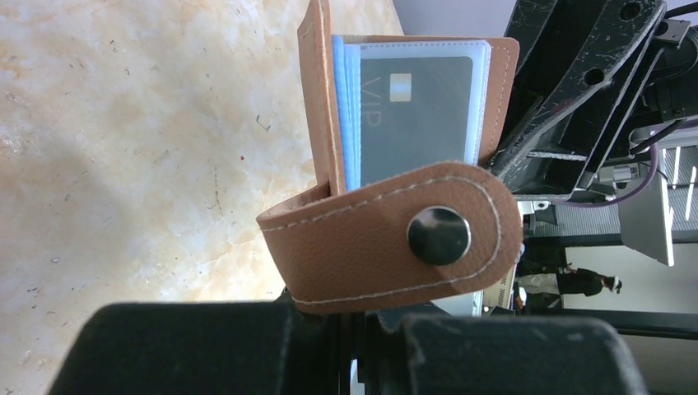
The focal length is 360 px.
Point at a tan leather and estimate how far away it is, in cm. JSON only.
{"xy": [350, 267], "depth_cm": 6.3}
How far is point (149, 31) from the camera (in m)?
0.208
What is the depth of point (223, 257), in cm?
23.9
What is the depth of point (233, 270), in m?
0.244
